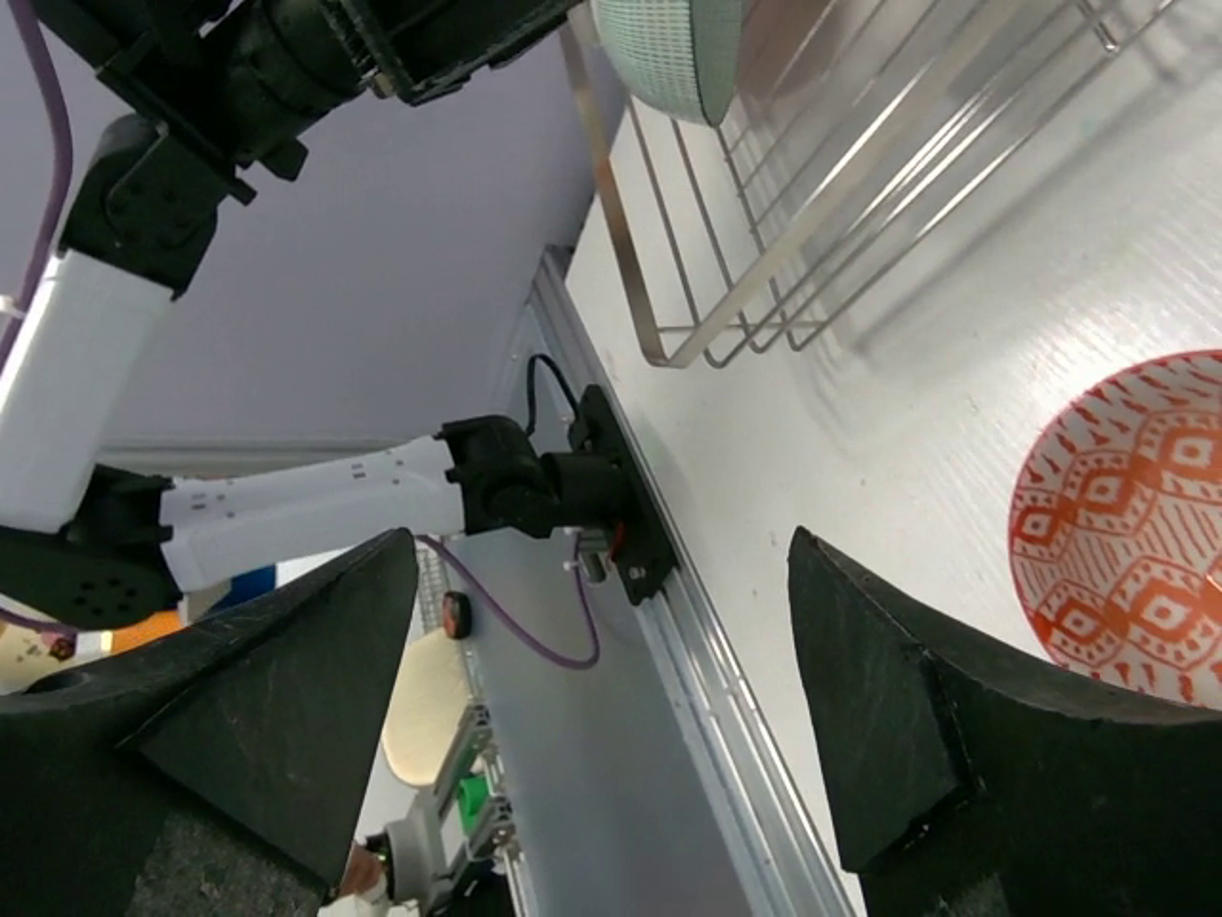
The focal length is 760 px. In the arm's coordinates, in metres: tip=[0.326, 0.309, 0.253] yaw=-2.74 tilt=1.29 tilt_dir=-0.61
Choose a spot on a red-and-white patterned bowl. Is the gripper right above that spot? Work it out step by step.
Red-and-white patterned bowl: at (1117, 495)
Going straight down, the gripper lands at: (1184, 533)
Offset right in the image ≈ -0.014 m
Offset up in the image ≈ 0.013 m
Image right, in the arm's axes = (cos(yaw), sin(yaw)) = (cos(-2.74), sin(-2.74)) = (-0.920, -0.391)
Image up, in the arm's axes = (-sin(yaw), cos(yaw)) = (0.391, -0.920)
Move = offset right × image right + offset up × image up = -0.014 × (-0.920, -0.391) + 0.013 × (0.391, -0.920) = (0.018, -0.006) m
Target = tip + move = (0.326, 0.309) + (0.018, -0.006) = (0.344, 0.303) m
Distance to move = √(0.018² + (-0.006)²) = 0.019 m
Lined up (within 0.02 m)? 0.019 < 0.02, so yes
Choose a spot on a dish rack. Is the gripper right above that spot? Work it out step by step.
Dish rack: at (990, 75)
Going straight down, the gripper lands at: (1184, 533)
Offset right in the image ≈ -0.074 m
Offset up in the image ≈ 0.203 m
Image right, in the arm's axes = (cos(yaw), sin(yaw)) = (cos(-2.74), sin(-2.74)) = (-0.920, -0.391)
Image up, in the arm's axes = (-sin(yaw), cos(yaw)) = (0.391, -0.920)
Move = offset right × image right + offset up × image up = -0.074 × (-0.920, -0.391) + 0.203 × (0.391, -0.920) = (0.147, -0.158) m
Target = tip + move = (0.326, 0.309) + (0.147, -0.158) = (0.473, 0.151) m
Distance to move = √(0.147² + (-0.158)²) = 0.216 m
Lined up (within 0.02 m)? 0.216 ≥ 0.02, so no
